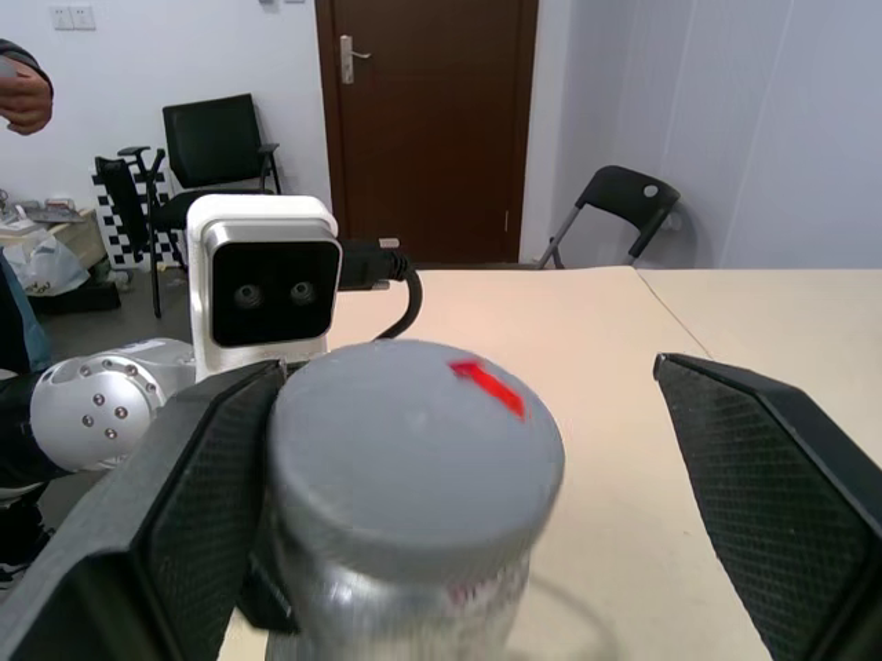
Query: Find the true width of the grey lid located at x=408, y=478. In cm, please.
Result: That'd be about 5 centimeters.
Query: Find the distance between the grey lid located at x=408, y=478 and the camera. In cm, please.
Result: That's 8 centimeters.
